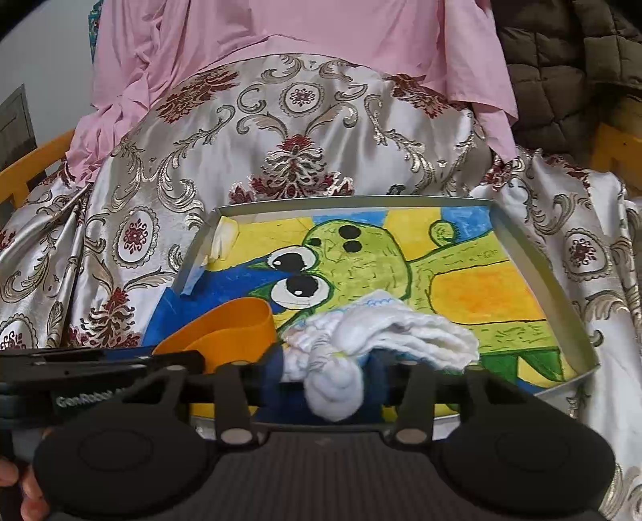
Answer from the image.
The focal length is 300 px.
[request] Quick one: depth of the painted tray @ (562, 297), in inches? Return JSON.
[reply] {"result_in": 8.3}
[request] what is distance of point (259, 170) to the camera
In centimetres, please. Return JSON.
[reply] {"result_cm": 35.3}
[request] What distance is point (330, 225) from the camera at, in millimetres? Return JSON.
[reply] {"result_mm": 342}
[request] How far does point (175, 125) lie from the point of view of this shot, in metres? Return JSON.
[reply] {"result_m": 0.359}
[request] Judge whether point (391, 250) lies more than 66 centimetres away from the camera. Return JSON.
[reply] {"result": false}
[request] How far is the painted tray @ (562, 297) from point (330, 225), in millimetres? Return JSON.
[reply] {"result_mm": 262}
